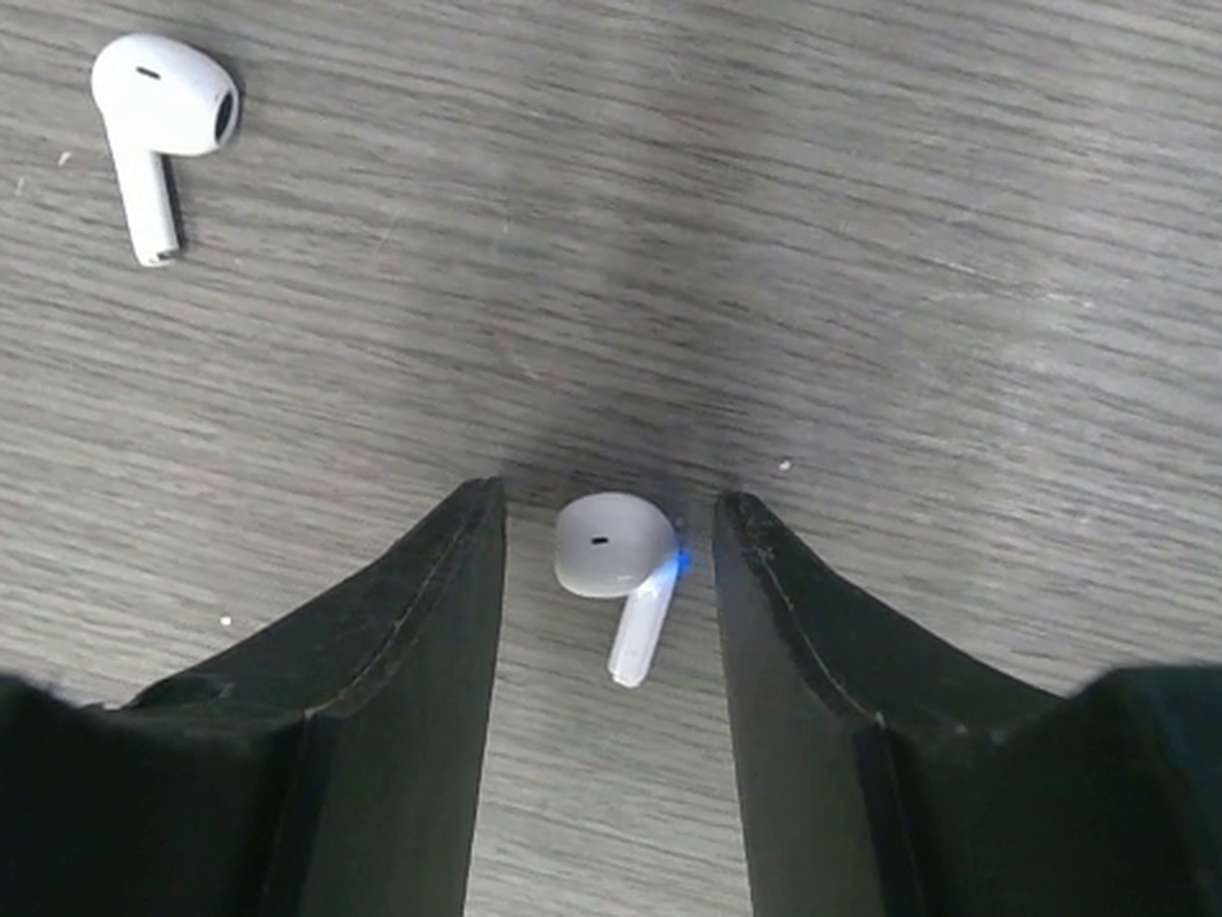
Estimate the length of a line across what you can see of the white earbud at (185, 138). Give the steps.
Physical size ≈ 1.8 cm
Edges: (113, 158), (234, 126)
Apparent size = √((234 - 113)² + (158 - 126)²) = 125 px
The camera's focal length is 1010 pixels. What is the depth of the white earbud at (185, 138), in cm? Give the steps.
Distance = focal length × physical size / apparent size = 1010 × 1.8 / 125 = 14.5 cm
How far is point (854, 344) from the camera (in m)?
0.144
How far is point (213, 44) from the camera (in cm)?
14.2
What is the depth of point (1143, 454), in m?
0.144
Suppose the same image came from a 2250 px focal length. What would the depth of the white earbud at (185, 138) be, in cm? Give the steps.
Distance = focal length × physical size / apparent size = 2250 × 1.8 / 125 = 32.4 cm
